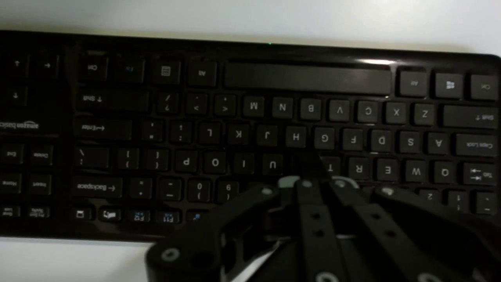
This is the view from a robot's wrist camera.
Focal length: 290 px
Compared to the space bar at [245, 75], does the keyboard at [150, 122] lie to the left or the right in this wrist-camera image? Left
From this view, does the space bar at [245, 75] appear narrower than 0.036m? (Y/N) Y
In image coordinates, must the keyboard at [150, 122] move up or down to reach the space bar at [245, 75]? Up
